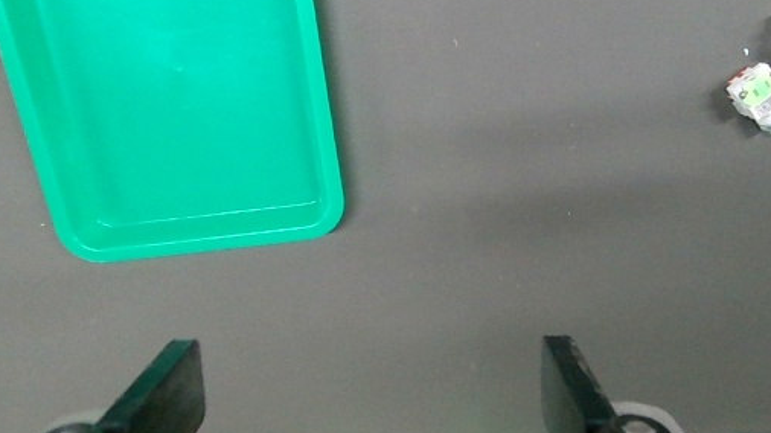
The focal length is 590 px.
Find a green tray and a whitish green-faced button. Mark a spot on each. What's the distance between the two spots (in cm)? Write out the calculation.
Green tray: at (156, 51), depth: about 51.8 cm
Whitish green-faced button: at (761, 96), depth: about 51.0 cm
Difference across the image: about 53.1 cm
Depth difference = 51.8 - 51.0 = 0.8 cm
Distance = sqrt(difference across the image^2 + depth difference^2) = sqrt(53.1^2 + 0.8^2) = 53.1 cm
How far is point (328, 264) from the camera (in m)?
0.582
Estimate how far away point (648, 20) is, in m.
0.520
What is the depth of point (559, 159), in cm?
55.4
